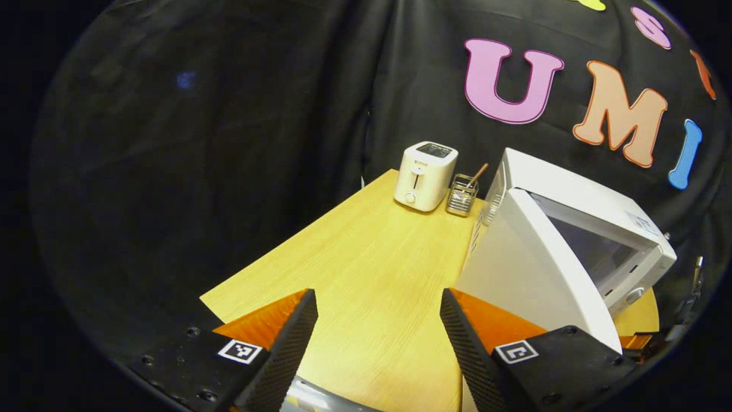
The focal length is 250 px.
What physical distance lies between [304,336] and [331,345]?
19.9 centimetres

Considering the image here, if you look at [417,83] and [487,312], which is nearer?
[487,312]

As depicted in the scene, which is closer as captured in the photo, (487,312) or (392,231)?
(487,312)

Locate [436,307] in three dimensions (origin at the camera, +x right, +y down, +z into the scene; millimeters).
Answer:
(110, 189, 348)

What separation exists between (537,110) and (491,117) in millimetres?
159

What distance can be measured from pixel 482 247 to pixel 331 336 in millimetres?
254

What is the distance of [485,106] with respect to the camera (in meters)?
0.626

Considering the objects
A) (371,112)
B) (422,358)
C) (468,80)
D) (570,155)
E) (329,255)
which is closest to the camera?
(422,358)

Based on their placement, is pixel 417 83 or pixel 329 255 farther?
pixel 417 83

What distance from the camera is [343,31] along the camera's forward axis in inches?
21.23

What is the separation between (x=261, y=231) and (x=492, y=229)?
571 mm

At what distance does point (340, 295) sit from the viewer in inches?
13.74

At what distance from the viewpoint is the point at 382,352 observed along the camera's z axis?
26.8 centimetres

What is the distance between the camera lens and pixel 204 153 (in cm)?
40.7

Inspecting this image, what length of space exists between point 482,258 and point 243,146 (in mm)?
530

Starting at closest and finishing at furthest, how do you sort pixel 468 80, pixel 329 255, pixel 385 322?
pixel 385 322
pixel 329 255
pixel 468 80

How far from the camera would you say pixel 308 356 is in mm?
246

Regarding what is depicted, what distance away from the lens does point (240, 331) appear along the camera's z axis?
0.282 ft

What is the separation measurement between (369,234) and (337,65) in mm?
555

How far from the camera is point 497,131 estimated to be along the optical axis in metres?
0.641

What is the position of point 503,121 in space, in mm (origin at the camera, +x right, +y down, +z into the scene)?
(425, -291, 611)

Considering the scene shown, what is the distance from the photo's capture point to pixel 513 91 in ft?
1.787

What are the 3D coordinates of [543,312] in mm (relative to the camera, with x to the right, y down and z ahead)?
(135, 98, 131)
